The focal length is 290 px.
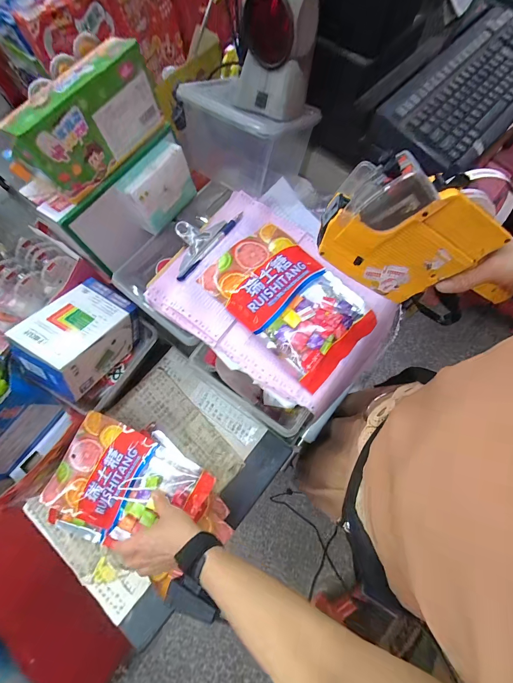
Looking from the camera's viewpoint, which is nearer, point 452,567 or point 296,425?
point 452,567

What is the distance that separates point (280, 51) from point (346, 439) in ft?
1.99

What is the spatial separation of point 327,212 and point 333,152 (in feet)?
0.96

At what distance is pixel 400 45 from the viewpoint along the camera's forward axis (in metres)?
0.46

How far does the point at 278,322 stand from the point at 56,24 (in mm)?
1465

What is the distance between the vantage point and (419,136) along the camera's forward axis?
42.6cm

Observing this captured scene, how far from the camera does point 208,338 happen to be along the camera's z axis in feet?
1.42

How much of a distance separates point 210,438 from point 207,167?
562 millimetres

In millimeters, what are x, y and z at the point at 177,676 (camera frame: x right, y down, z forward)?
(-276, 1166, 1000)

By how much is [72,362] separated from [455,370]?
479 millimetres

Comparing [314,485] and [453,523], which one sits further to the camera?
[314,485]

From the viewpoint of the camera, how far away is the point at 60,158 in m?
0.37

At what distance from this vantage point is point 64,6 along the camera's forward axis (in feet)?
3.29

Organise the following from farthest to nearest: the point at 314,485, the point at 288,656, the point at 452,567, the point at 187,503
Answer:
the point at 314,485 → the point at 187,503 → the point at 288,656 → the point at 452,567

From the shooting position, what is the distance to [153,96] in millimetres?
420

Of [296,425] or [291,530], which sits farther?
[291,530]

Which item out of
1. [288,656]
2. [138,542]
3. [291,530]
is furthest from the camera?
[291,530]

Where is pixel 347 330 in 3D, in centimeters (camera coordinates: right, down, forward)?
(13.4, -1.6, 42.4)

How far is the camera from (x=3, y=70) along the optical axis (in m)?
1.46

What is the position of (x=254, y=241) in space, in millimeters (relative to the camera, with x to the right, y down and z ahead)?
(-4, -165, 475)

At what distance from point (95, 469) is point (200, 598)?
266mm

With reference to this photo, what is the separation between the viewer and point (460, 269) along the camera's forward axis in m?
0.32

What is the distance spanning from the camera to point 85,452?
49.5cm
